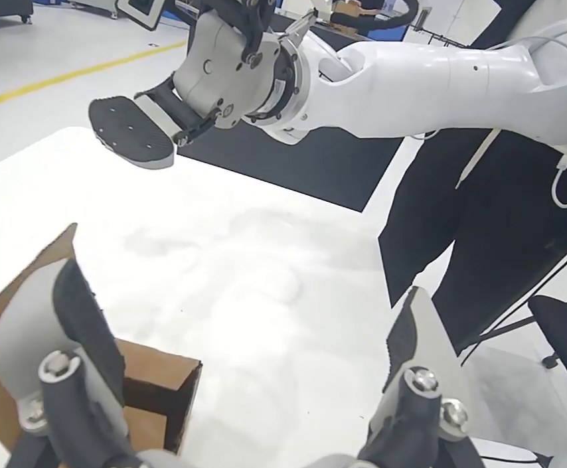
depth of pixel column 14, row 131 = 65.3 inches
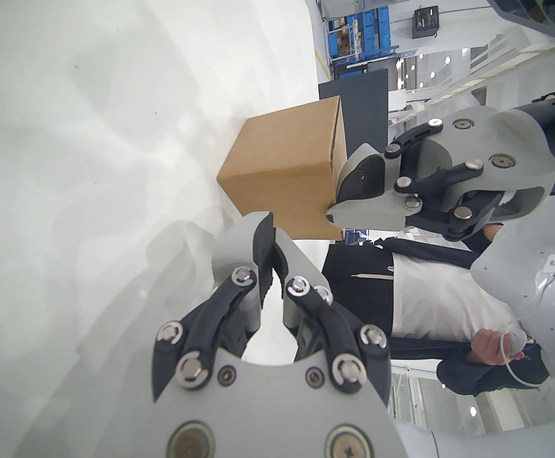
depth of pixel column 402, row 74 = 246.7 inches
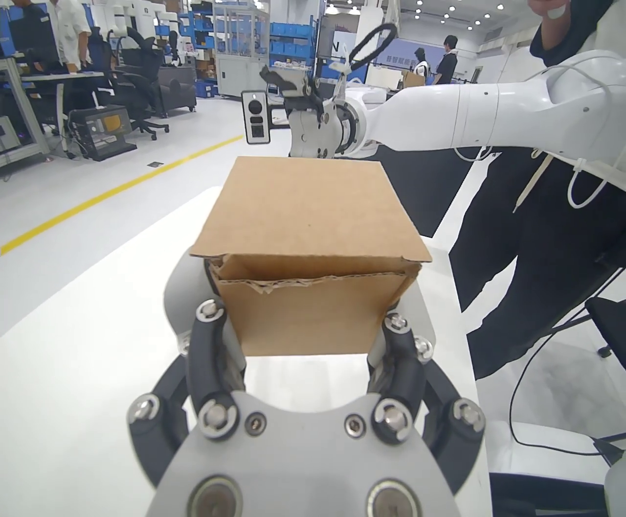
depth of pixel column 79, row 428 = 8.5 inches
